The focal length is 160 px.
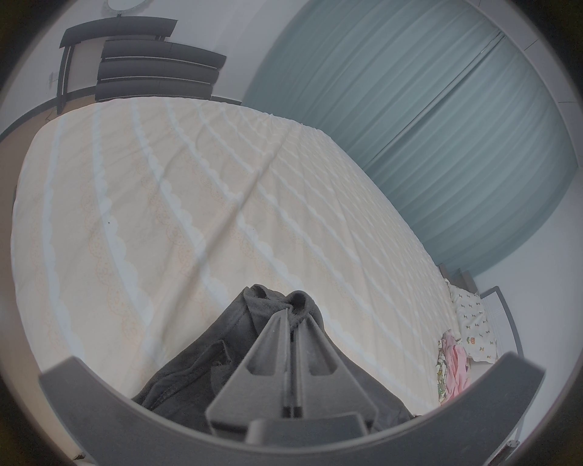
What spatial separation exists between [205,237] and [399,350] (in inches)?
15.53

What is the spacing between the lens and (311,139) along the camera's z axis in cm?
69.4

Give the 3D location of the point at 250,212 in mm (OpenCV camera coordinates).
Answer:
(-56, -29, 220)

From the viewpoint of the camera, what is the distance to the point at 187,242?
146 mm

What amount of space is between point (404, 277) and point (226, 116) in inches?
27.73

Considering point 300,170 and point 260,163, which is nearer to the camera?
point 260,163

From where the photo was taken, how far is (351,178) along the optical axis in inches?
26.35

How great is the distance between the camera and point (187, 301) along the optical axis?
0.385 ft

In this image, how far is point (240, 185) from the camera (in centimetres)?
24.0

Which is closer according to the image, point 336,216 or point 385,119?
point 336,216

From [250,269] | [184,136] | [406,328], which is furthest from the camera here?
[406,328]

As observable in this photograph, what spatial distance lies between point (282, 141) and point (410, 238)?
0.881m

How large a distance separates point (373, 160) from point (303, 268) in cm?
141.9

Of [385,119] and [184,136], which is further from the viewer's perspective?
[385,119]

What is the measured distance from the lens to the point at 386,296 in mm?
300

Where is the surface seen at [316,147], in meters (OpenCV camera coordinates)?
(0.119, -0.385, 0.652)

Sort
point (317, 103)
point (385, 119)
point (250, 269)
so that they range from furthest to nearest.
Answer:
point (317, 103)
point (385, 119)
point (250, 269)

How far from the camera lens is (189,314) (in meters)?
0.112

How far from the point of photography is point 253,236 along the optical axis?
0.656 feet

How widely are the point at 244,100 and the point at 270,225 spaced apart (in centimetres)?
222.6

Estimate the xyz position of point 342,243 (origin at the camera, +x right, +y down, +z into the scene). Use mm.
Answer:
(104, 21, 310)

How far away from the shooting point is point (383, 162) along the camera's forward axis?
1189 millimetres

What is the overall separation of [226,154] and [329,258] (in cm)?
26.8
